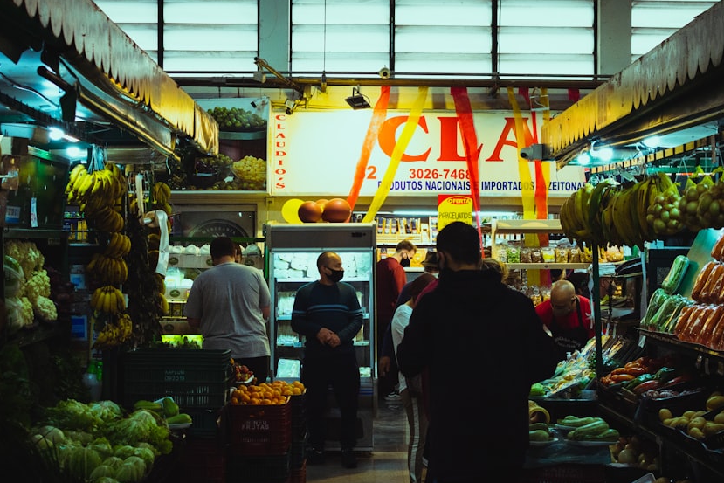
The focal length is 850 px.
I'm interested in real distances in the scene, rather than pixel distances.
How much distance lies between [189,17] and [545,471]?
921 cm

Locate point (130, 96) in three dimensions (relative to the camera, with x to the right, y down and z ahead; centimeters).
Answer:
(-132, -83, 490)

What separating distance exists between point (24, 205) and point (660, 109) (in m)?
3.64

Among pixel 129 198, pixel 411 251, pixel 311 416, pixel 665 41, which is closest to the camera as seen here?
pixel 665 41

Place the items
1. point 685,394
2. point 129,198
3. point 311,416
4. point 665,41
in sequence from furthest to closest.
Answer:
point 311,416 > point 129,198 > point 685,394 > point 665,41

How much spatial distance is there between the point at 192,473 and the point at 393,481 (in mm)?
2407

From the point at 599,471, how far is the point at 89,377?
3254 mm

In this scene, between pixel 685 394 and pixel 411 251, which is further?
pixel 411 251

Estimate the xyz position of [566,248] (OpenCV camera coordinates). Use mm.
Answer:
(2328, 80, 9650)

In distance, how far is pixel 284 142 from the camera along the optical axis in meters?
11.1

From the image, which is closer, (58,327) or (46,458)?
(46,458)

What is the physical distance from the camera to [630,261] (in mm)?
7255

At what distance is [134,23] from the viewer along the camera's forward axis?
12118mm

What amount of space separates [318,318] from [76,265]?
2.81m

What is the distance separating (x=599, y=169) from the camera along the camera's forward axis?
34.5 feet

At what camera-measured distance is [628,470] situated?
5346 millimetres

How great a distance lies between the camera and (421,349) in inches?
152

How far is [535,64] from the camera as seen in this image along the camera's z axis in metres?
12.2

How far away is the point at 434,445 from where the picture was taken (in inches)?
151

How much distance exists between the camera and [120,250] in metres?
5.94

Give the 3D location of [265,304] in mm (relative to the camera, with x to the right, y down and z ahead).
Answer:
(-811, 532, 7204)

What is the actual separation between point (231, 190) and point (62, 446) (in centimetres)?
725

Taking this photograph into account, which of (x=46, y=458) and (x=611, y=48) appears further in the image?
(x=611, y=48)
